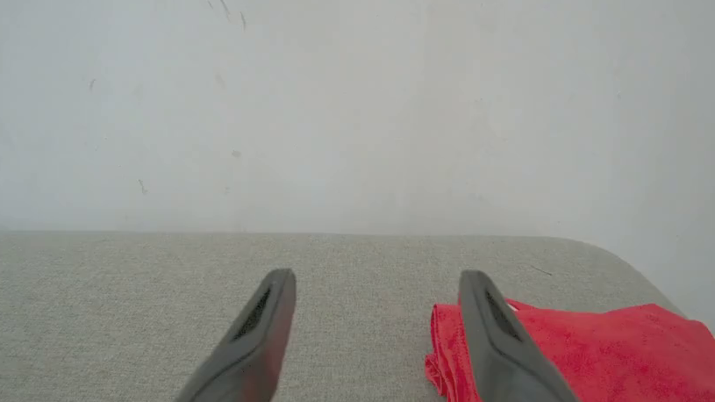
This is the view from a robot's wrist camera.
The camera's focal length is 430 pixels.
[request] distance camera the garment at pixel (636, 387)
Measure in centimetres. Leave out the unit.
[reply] 23.1
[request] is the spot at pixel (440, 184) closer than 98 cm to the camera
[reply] Yep
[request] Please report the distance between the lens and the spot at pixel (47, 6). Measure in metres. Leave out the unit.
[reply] 0.480
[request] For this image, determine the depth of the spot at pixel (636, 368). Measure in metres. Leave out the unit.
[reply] 0.241
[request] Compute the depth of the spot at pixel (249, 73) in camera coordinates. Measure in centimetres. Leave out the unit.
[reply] 51.1
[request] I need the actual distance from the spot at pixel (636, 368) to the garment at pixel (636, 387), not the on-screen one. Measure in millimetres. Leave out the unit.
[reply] 13
